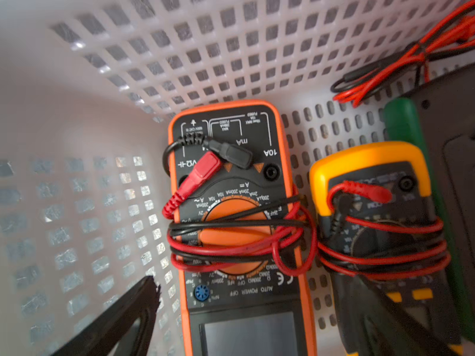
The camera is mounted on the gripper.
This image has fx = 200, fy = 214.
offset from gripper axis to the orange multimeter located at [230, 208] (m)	0.01 to the left, 0.02 up
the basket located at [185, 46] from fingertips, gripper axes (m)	0.03 to the left, 0.10 up, 0.05 forward
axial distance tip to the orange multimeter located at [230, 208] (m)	0.03
